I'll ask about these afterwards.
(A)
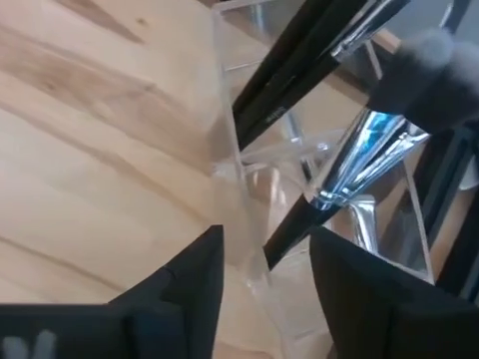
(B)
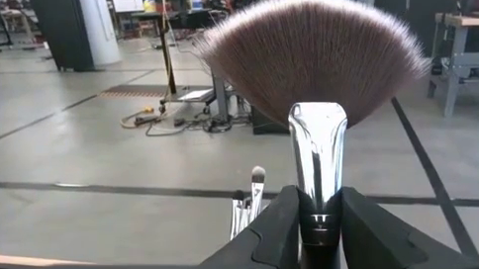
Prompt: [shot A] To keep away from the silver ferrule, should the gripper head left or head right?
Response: left

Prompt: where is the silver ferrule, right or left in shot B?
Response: right

